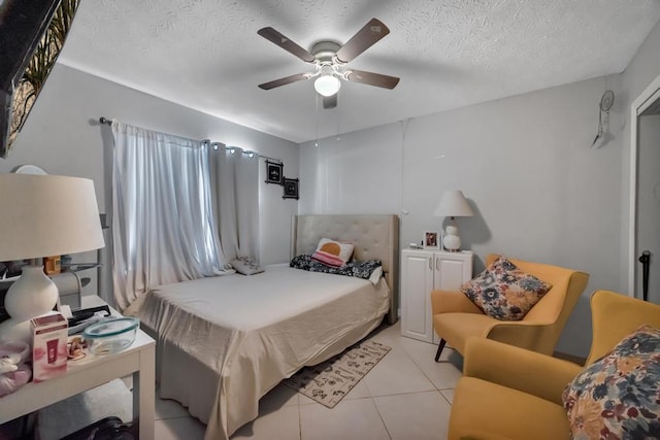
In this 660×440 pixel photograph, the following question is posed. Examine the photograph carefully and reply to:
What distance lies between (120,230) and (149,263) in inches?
14.8

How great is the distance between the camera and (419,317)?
8.75 ft

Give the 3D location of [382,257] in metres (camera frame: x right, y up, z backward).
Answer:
(0.63, -0.45, -3.14)

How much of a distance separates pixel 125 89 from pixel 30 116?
2.30ft

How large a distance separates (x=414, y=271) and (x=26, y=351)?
8.69 ft

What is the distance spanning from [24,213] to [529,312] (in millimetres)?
2752

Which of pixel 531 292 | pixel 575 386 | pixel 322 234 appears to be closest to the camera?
pixel 575 386

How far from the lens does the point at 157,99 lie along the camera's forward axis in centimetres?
257

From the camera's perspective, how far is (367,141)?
345 centimetres

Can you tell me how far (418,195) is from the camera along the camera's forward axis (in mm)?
3074

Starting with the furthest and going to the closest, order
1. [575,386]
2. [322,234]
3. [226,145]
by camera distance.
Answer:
1. [322,234]
2. [226,145]
3. [575,386]

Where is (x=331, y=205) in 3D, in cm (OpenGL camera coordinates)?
(2, 21, -379)

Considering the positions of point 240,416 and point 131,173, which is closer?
point 240,416

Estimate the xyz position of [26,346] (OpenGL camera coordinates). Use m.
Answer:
(-1.03, -0.43, -0.88)

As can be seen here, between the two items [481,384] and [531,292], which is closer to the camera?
[481,384]

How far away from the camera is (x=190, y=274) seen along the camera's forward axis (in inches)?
106

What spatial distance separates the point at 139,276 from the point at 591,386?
304 cm

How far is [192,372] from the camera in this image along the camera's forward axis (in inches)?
61.4

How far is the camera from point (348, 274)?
115 inches

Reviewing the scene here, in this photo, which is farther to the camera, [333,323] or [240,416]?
[333,323]

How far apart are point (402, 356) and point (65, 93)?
356 cm

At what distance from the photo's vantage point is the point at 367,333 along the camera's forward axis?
2.63m

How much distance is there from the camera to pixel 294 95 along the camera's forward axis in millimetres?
2529
